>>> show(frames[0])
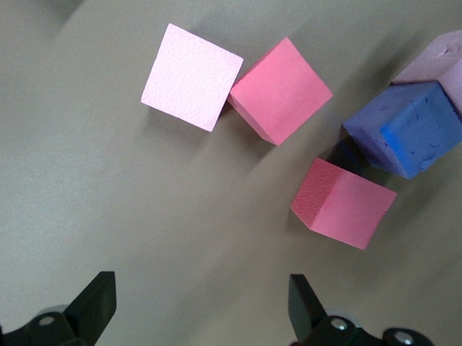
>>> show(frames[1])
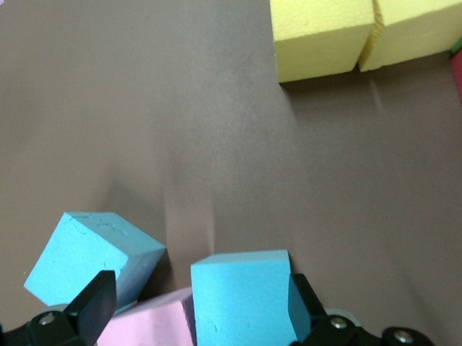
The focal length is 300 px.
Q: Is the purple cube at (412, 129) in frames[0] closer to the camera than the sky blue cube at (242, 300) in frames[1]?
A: no
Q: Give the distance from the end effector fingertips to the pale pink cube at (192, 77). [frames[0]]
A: 0.147 metres
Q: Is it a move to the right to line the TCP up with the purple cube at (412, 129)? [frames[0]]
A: yes
